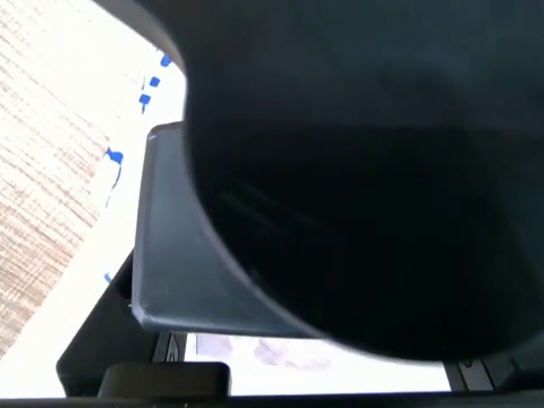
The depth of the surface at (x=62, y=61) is 17.2 centimeters.
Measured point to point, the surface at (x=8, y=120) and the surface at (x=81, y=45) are 4.8 centimeters apart.
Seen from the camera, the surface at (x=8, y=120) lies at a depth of 16.5 centimeters.
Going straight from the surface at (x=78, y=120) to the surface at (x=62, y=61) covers 2.8 centimeters.
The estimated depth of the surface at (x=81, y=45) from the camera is 17.4 centimeters.
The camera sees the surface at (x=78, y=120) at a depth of 17.5 centimeters.
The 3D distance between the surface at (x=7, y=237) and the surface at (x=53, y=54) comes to 8.8 centimeters.
